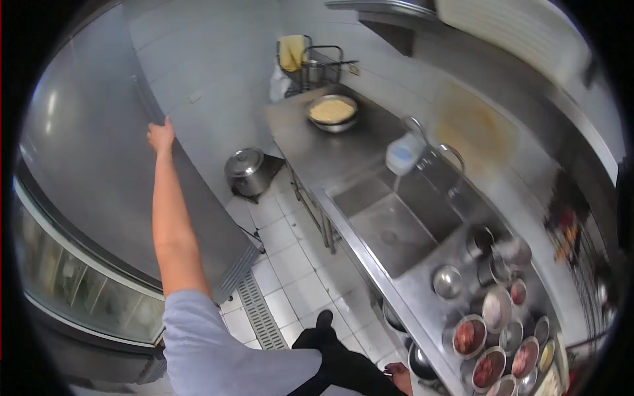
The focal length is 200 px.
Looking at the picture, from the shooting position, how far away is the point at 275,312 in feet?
4.30

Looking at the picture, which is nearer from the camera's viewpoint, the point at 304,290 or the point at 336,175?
the point at 336,175

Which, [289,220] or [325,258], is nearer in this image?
[325,258]

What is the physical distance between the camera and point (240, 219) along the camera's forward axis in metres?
1.79

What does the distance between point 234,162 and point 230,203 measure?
1.402 feet

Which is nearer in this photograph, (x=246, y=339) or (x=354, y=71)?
(x=354, y=71)

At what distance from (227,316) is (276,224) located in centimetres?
91.1

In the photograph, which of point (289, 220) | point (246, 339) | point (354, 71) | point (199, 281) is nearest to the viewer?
point (199, 281)

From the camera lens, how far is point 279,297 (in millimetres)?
1390

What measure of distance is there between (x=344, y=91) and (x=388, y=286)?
1.22m

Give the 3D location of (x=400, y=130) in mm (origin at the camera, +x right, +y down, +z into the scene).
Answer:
(506, -504, 1163)

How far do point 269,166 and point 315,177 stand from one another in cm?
99.9

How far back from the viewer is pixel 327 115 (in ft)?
3.67

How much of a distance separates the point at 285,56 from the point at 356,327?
6.441 ft

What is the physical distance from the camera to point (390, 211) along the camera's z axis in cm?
116.3

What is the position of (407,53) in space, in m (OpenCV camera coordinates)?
(0.360, -0.648, 0.599)

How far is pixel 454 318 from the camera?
553 millimetres

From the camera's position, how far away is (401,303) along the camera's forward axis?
0.63 m

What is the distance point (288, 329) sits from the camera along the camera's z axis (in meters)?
1.23

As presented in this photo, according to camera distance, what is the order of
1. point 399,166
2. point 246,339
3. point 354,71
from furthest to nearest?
point 246,339 > point 354,71 > point 399,166

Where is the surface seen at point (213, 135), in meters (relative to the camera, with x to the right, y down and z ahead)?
(-1.006, -0.680, 1.607)

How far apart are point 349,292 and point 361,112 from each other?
123.3 centimetres

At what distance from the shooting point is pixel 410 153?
878mm
